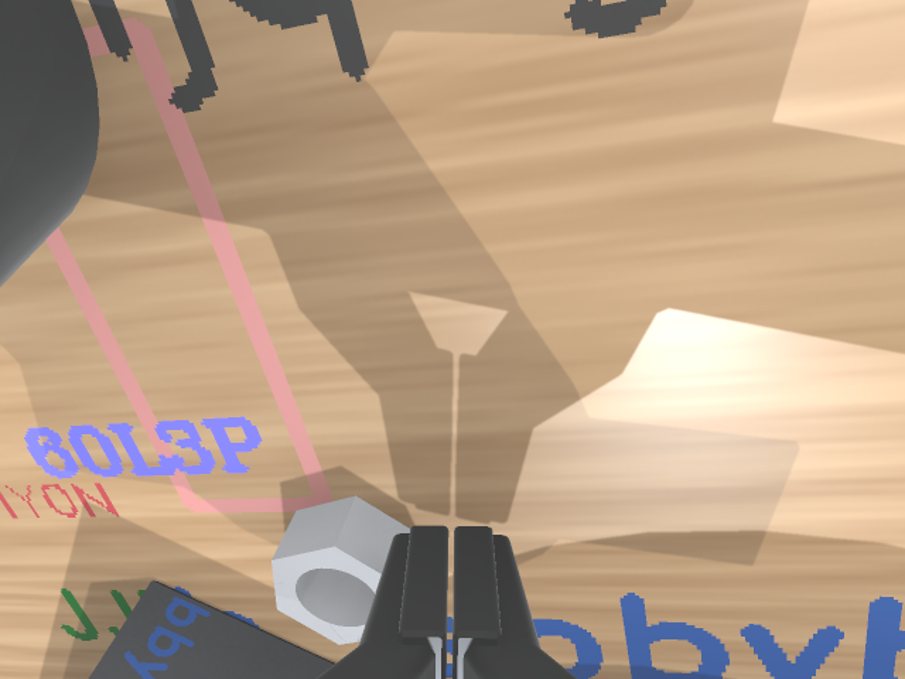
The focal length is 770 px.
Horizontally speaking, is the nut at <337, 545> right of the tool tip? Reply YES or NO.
NO.
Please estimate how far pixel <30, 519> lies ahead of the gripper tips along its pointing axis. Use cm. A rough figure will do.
Approx. 3 cm.
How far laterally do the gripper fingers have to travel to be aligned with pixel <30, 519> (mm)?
73 mm to the left.
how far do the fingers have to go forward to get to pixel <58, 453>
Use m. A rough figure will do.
Approx. 0.02 m.
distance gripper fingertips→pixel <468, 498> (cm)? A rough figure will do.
Approx. 1 cm.
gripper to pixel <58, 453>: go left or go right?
Left.
